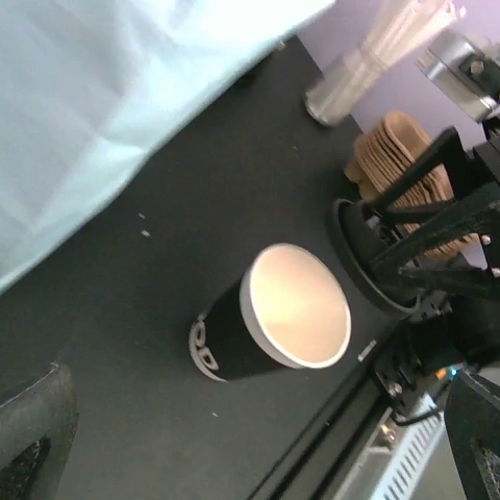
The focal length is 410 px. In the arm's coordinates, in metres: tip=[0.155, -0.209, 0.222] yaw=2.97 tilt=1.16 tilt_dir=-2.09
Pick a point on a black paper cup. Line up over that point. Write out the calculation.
Black paper cup: pixel (284, 317)
Spot straight below the gripper: (39, 471)
Gap right in the image ≈ 0.120 m
Gap up in the image ≈ 0.103 m
Image right, in the arm's axes = (cos(yaw), sin(yaw)) = (cos(2.97), sin(2.97)) = (-0.985, 0.171)
Image up, in the arm's axes = (-sin(yaw), cos(yaw)) = (-0.171, -0.985)
Move = gap right · image right + gap up · image up = 0.120 · (-0.985, 0.171) + 0.103 · (-0.171, -0.985) = (-0.136, -0.081) m
New position = tip + move = (0.155, -0.209) + (-0.136, -0.081) = (0.019, -0.290) m
Distance to move = √((-0.136)² + (-0.081)²) = 0.158 m
Lined up already (within 0.02 m)? 0.158 ≥ 0.02, so no
